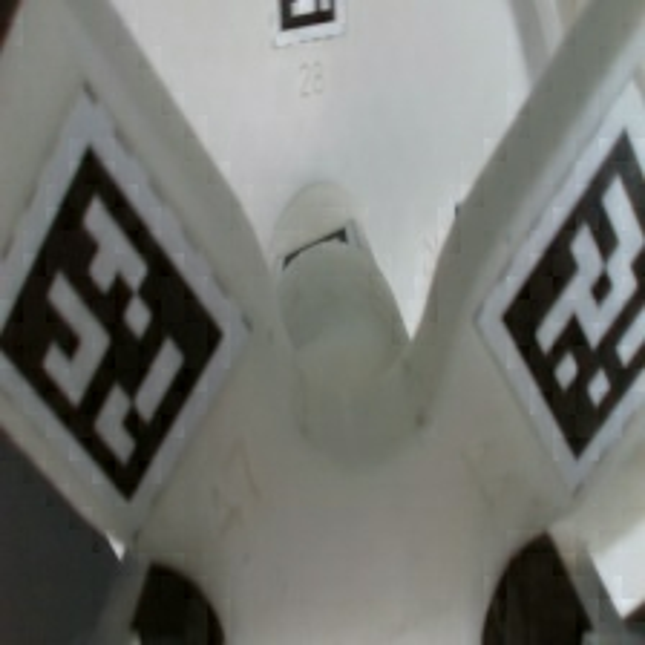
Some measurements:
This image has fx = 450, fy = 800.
I need to know which of point (203, 551) and point (50, 609) is farther from the camera.
Point (50, 609), I'd say.

Point (542, 53) is how far from the camera?
6.6 in, roughly.

Tell me whether point (309, 516) is closer to the camera than point (277, 177). Return a boolean.
True

How much distance separates the camera from point (211, 583)?
Roughly 2.7 in.

Find the distance between point (534, 79) and the camera.
Point (534, 79) sits about 6.7 in away.

Give an estimate of the distance between point (203, 551) and point (534, 79).
Approximately 6.2 in.

